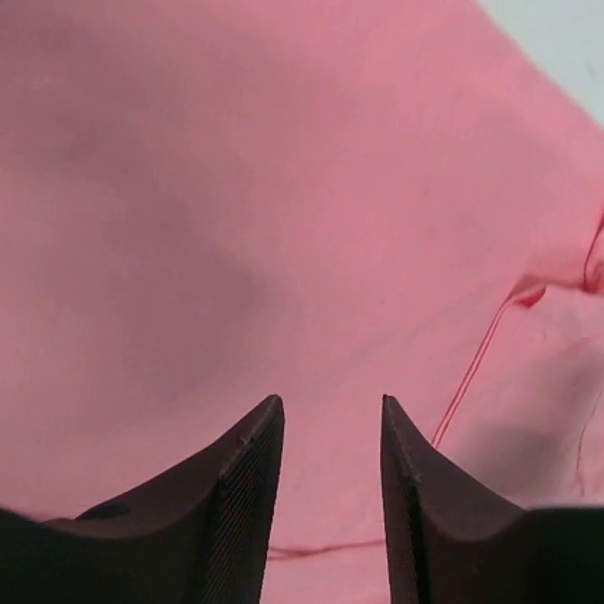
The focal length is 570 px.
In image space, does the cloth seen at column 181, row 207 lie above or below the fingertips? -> above
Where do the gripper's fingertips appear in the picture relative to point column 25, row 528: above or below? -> above
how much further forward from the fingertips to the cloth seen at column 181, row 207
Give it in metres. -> around 0.073 m
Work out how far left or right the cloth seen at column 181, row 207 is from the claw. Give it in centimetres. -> 5.2 cm to the left
